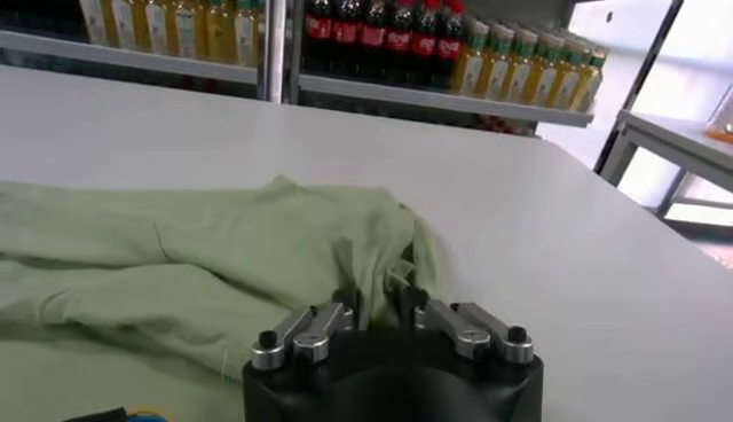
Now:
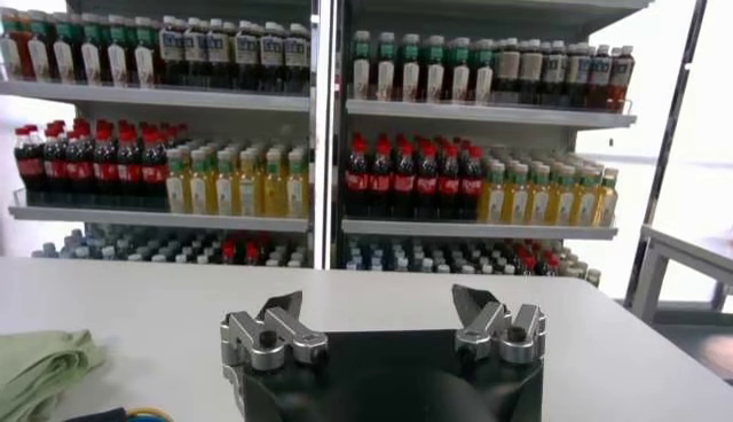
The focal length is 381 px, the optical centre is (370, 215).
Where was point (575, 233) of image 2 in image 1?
[550, 116]
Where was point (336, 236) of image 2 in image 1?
[292, 92]
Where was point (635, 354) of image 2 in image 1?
[592, 207]
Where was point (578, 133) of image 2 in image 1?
[576, 5]
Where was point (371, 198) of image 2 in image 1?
[334, 51]
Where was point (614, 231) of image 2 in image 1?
[590, 117]
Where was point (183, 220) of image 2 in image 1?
[108, 55]
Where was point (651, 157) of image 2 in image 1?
[644, 49]
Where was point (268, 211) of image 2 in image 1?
[213, 55]
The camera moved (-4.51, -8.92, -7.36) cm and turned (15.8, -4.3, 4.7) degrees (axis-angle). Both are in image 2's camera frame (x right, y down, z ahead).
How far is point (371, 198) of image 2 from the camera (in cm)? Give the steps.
Same point in image 1: (334, 51)
Lens distortion: small
Without the rotation = (334, 51) rotated by (-15.8, 4.3, -4.7) degrees = (356, 167)
Shift in y = 167 - 198 = -31 px
Pixels from centre = 167 - 215 = -48 px
Depth = (focal length * move down - pixels from centre * move ahead) / shift = (381 * (-8.92) - (-48) * (-7.36)) / (-31) = (-3398.52 - 353.28) / (-31) = -3751.8 / (-31) = 121.0 cm
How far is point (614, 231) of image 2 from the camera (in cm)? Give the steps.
Same point in image 1: (590, 117)
Lens distortion: small
Without the rotation = (590, 117) rotated by (-15.8, 4.3, -4.7) degrees = (616, 203)
Shift in y = 203 - 231 = -28 px
Pixels from centre = 203 - 215 = -12 px
Depth = (focal length * move down - pixels from centre * move ahead) / shift = (381 * (-8.92) - (-12) * (-7.36)) / (-28) = (-3398.52 - 88.32) / (-28) = -3486.84 / (-28) = 124.5 cm
